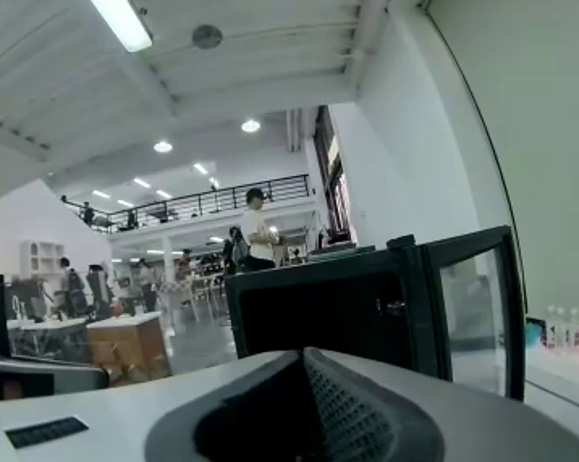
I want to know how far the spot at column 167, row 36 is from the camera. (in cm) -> 161.3 cm.
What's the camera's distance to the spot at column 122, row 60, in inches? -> 62.5 in.
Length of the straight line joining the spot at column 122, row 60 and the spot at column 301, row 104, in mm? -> 1805 mm.
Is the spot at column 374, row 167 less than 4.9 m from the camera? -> Yes.
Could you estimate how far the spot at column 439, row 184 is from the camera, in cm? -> 138.3 cm.
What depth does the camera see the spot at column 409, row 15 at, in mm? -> 1270 mm.
